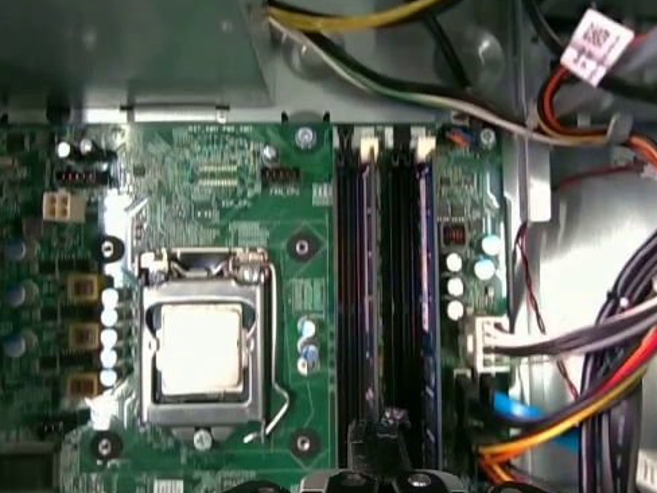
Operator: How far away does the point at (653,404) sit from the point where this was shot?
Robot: ~230 mm.
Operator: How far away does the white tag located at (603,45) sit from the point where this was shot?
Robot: ~138 mm.
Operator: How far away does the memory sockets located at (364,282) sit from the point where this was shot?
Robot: ~205 mm.
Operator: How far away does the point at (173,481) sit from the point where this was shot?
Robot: ~205 mm.
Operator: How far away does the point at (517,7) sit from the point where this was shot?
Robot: ~222 mm.
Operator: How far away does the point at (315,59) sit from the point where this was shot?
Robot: ~223 mm.
